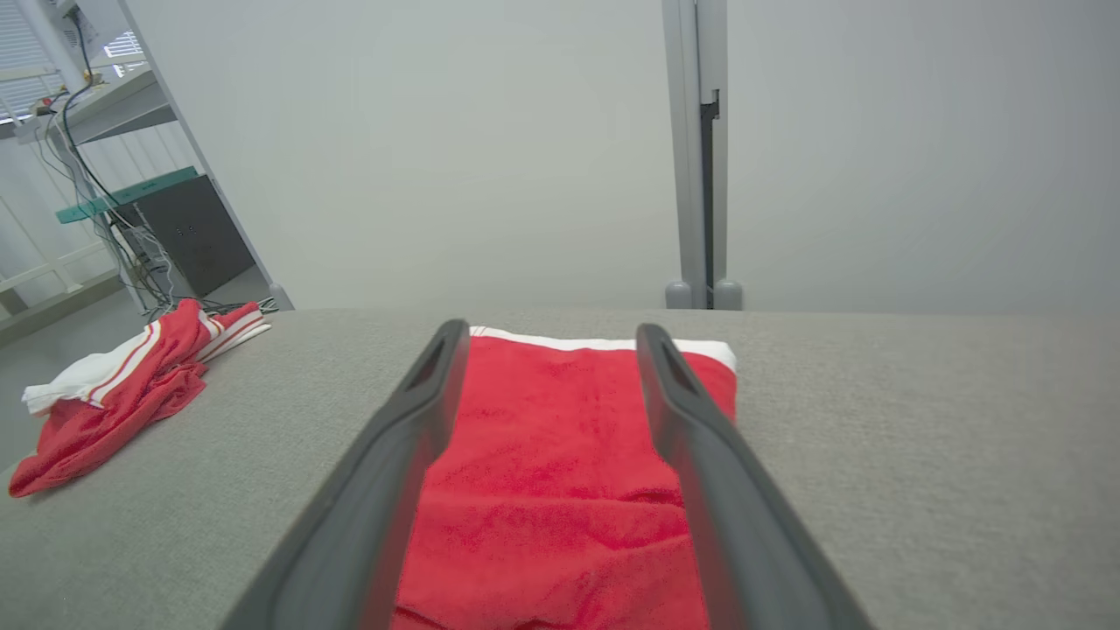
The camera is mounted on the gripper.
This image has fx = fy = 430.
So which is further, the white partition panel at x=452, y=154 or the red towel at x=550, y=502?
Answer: The white partition panel is farther.
